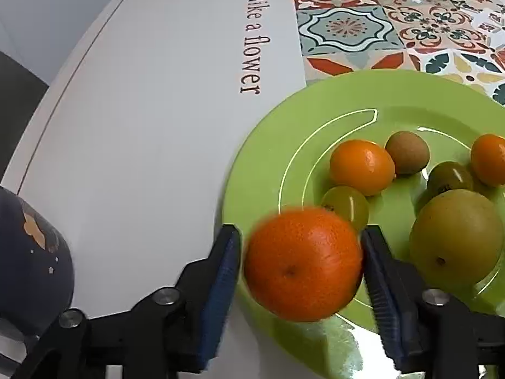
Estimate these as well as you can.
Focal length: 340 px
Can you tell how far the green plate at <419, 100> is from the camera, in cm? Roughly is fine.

24

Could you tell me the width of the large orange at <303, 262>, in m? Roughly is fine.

0.04

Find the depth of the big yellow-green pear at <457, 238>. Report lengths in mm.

136

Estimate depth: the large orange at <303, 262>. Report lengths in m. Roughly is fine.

0.09

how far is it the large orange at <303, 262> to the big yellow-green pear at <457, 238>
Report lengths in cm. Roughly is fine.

8

